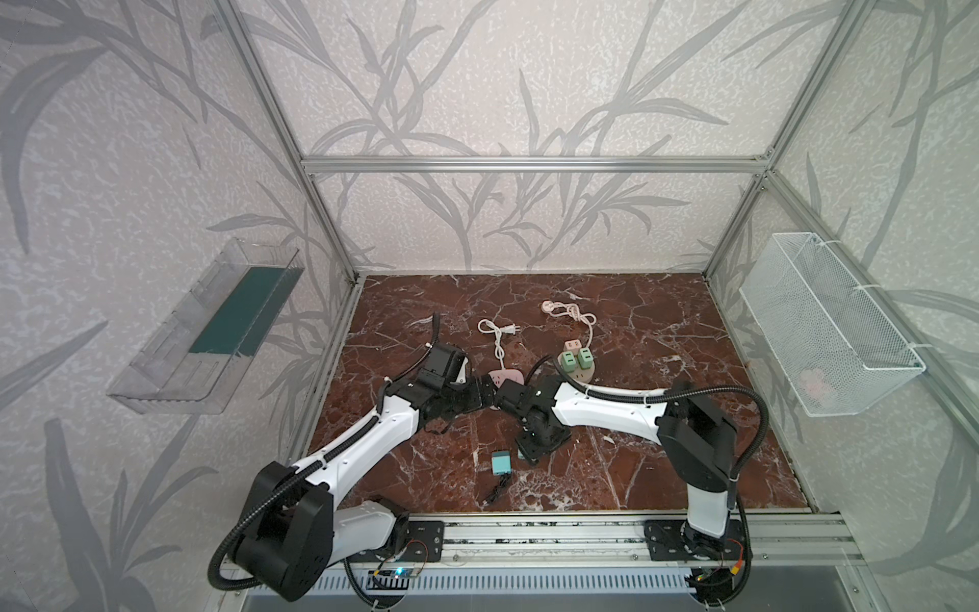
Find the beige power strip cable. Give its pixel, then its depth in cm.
(554, 308), 112.6 cm
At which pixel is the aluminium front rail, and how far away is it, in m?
(784, 540), 0.769 m
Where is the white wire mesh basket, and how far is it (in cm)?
(847, 367), 62.5 cm
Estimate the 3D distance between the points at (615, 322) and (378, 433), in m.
0.786
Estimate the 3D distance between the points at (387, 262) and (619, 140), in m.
0.798
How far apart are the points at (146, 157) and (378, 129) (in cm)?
45.6
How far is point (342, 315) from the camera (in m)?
1.182
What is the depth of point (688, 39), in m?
0.782
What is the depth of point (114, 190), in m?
0.538
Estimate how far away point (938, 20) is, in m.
0.608
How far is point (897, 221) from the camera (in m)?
0.672
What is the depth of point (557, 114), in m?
0.898
